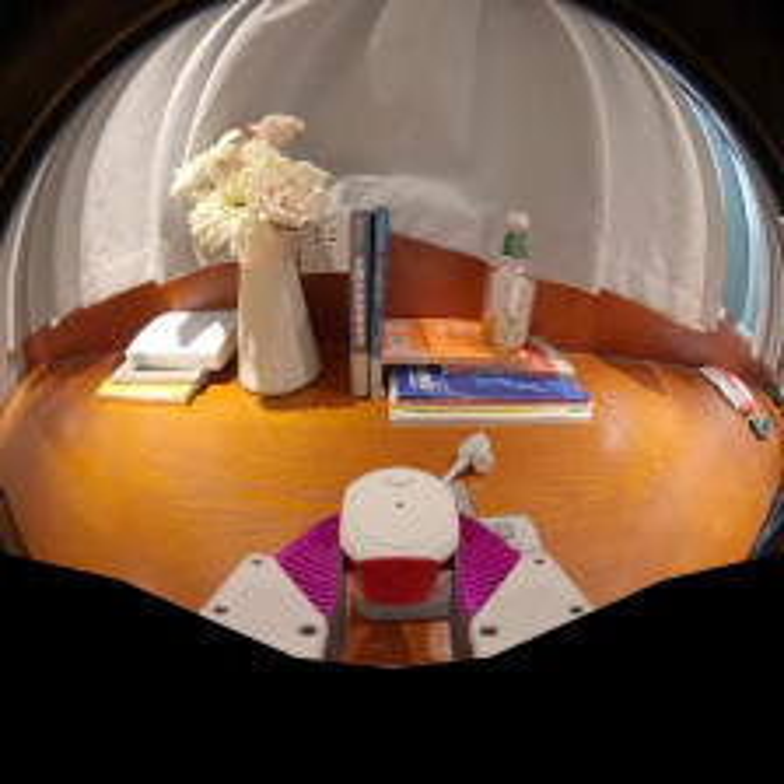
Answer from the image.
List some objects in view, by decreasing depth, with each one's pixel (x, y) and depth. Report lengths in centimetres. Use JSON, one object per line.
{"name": "orange book", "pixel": [456, 344], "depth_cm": 43.4}
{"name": "white power outlet", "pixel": [327, 243], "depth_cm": 41.6}
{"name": "blue book", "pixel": [425, 383], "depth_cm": 39.6}
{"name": "gray book", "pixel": [176, 376], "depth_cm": 39.3}
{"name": "white vase", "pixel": [278, 355], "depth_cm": 38.6}
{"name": "yellow book", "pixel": [183, 393], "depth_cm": 37.5}
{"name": "clear plastic bottle", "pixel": [509, 292], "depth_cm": 36.1}
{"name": "blue book", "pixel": [379, 264], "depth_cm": 31.3}
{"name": "white power plug", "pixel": [474, 453], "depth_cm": 28.4}
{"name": "flower bouquet", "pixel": [243, 197], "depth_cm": 24.4}

